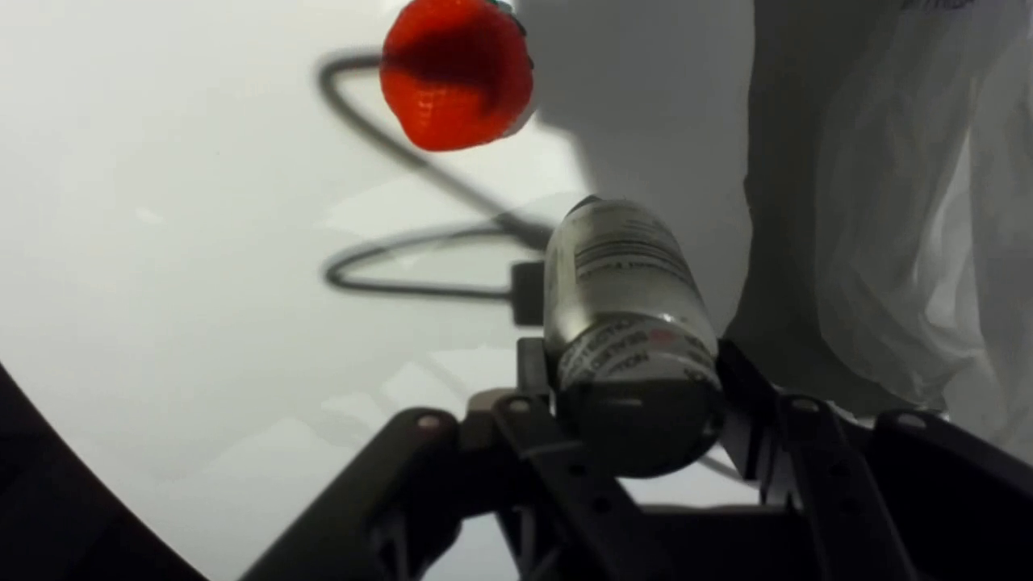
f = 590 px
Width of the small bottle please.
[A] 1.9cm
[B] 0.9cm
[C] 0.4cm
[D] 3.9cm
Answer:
[D] 3.9cm
